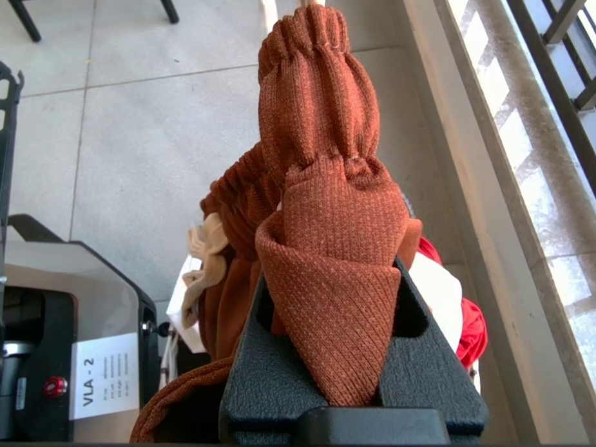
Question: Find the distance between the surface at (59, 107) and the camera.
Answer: 111.7cm

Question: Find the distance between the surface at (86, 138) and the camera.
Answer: 106.4cm

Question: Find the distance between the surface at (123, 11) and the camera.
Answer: 123.7cm

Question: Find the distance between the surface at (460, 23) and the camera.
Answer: 75.6cm

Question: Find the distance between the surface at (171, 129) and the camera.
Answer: 104.2cm

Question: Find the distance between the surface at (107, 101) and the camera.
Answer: 110.5cm

